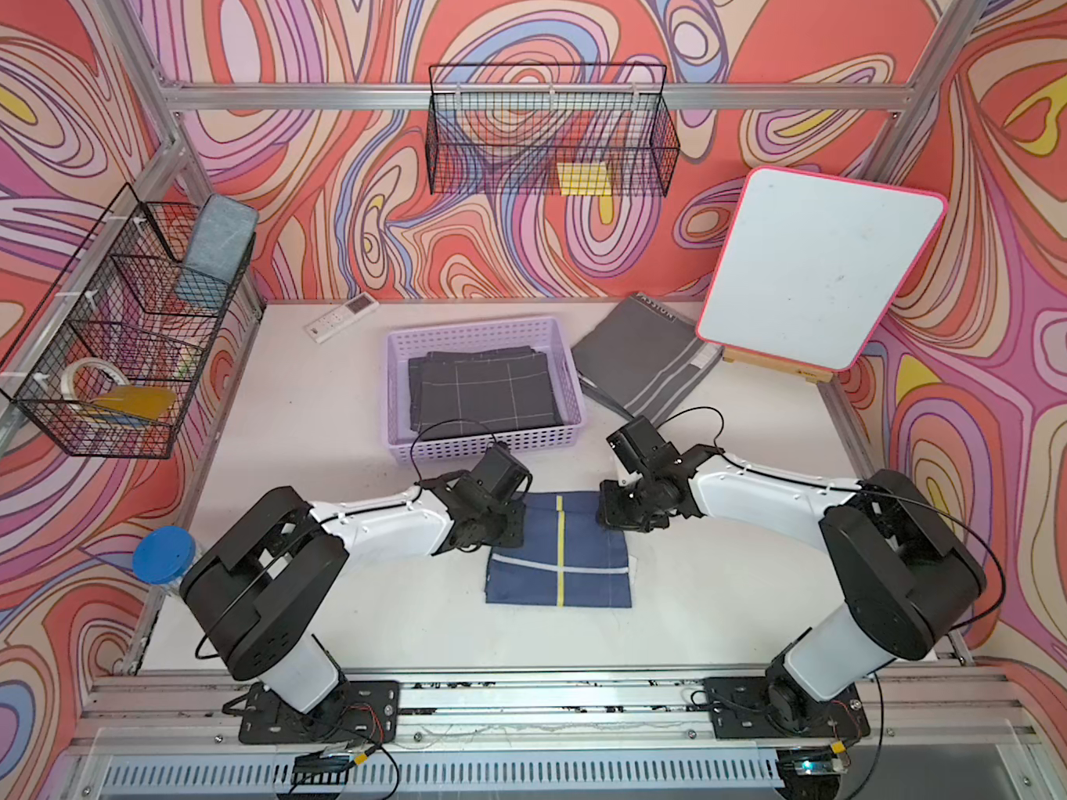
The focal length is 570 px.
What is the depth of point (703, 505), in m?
0.65
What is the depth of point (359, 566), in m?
0.52
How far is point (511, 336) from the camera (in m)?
1.11
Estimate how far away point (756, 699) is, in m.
0.75
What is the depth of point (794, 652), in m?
0.64
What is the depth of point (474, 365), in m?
1.09
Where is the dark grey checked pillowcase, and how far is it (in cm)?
(506, 389), 105.0 cm
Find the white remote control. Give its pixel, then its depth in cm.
(358, 307), 120.2 cm
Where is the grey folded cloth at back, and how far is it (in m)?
(640, 344), 1.139 m
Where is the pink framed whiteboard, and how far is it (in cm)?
(830, 286), 95.2 cm
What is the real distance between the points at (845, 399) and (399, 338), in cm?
87.5
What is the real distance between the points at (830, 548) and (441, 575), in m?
0.56
